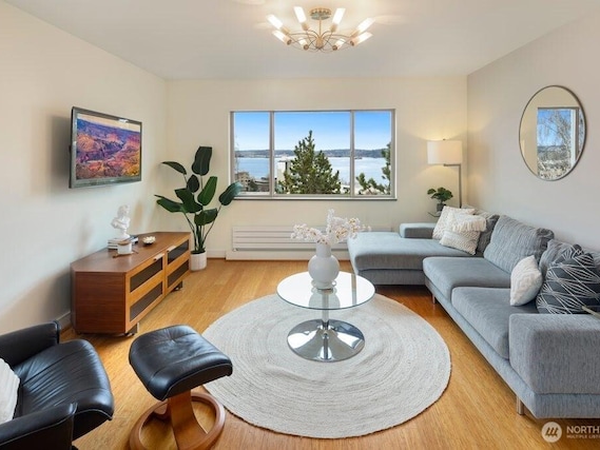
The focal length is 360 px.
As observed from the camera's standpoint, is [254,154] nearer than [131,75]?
No

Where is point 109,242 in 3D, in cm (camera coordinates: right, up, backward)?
(-187, -17, -356)

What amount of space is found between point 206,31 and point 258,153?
2.27 meters

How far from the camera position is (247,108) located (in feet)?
16.7

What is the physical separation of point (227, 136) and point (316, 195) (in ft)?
5.07

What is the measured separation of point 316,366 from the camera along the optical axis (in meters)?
2.42

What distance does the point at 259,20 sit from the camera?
2.96 metres

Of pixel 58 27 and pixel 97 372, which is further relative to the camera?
pixel 58 27

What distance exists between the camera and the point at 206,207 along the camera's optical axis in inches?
204

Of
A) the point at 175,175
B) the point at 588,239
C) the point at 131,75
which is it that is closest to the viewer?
the point at 588,239

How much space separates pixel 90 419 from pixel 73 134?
2386 millimetres

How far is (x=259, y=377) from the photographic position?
2308 mm

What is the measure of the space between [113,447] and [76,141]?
2.37m

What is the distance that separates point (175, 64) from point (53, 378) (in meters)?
3.69

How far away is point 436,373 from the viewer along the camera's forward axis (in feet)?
7.70

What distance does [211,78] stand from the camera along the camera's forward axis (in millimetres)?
4946

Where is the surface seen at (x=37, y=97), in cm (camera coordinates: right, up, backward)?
(-204, 99, -283)

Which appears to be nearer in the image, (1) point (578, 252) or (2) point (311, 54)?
(1) point (578, 252)

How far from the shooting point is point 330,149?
5.26 m

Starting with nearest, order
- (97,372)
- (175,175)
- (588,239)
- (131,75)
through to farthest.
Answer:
(97,372) < (588,239) < (131,75) < (175,175)

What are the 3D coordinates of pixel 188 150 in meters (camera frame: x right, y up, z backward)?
(-1.61, 1.08, -5.20)

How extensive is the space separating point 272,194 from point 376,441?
3.95m

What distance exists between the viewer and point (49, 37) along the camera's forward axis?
116 inches
